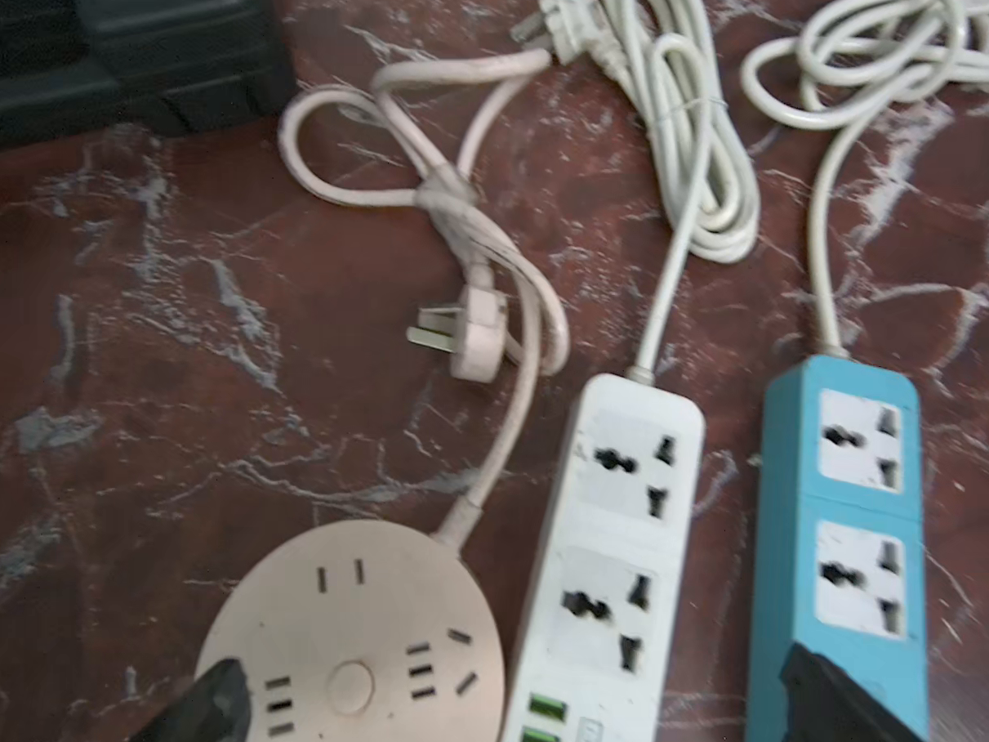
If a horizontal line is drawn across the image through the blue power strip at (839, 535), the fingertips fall below it.
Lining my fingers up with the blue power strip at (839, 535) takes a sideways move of 4.8 inches right.
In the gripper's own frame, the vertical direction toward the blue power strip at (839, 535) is down.
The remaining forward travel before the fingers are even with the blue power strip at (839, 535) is 3.8 inches.
